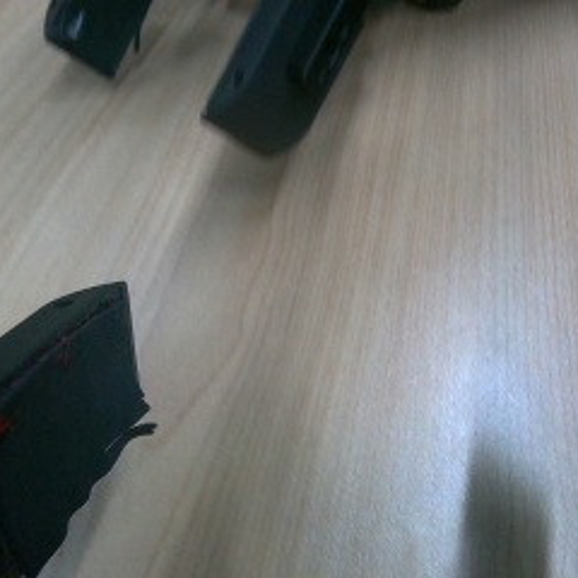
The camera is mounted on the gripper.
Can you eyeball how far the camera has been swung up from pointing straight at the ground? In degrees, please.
32

